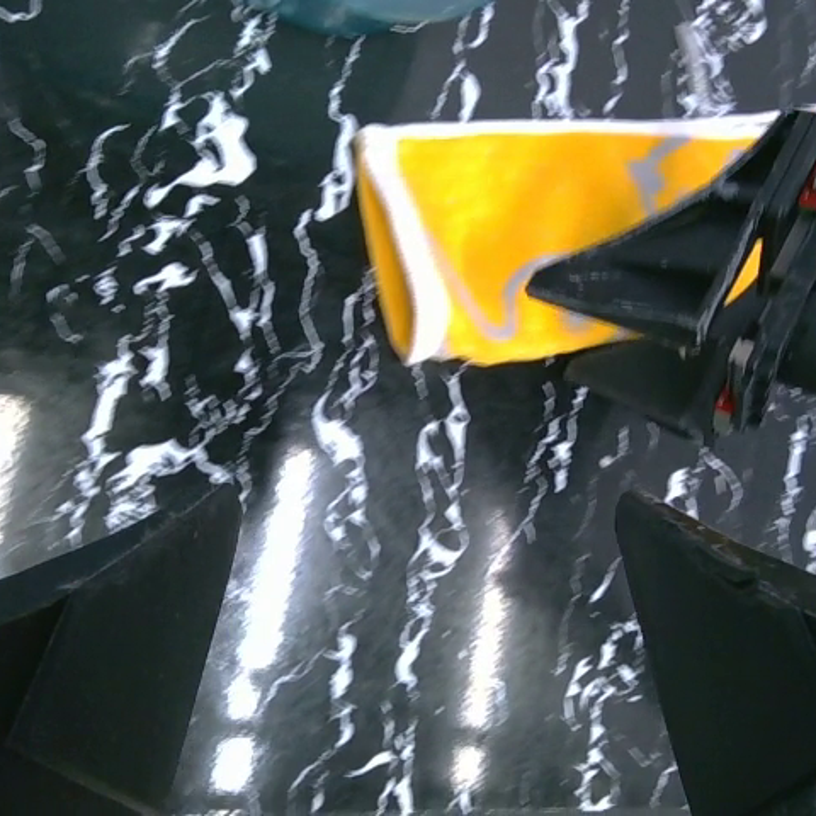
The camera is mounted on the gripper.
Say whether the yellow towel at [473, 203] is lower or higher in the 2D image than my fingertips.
Higher
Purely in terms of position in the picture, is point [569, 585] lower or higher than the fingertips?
Lower
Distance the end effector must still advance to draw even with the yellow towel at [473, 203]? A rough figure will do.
Approximately 213 mm
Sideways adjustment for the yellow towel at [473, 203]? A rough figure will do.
Right: 19 mm
